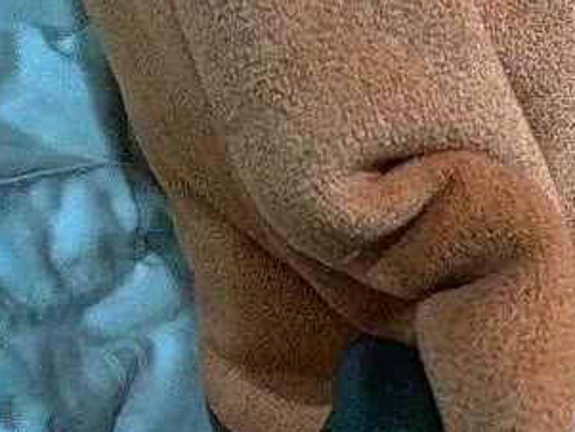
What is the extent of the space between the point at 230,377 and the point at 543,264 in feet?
0.232

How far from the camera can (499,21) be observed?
8.2 cm

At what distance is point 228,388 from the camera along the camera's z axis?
0.409 ft

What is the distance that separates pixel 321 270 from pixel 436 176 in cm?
1.9

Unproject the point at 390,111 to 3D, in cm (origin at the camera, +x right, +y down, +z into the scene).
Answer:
(0.9, -0.9, 6.8)

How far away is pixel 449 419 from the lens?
0.206 ft

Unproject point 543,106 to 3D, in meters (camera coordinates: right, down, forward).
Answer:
(0.029, -0.012, 0.084)

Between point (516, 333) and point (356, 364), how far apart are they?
0.016 meters

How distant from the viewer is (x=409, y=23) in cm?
6.9

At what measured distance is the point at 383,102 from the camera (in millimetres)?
68

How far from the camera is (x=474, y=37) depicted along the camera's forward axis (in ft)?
0.235

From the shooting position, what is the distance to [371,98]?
0.068m

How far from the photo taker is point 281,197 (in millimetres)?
72

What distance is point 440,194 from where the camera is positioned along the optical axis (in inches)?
2.68

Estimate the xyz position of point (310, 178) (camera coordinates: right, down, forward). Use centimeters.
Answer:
(0.2, -0.3, 7.0)
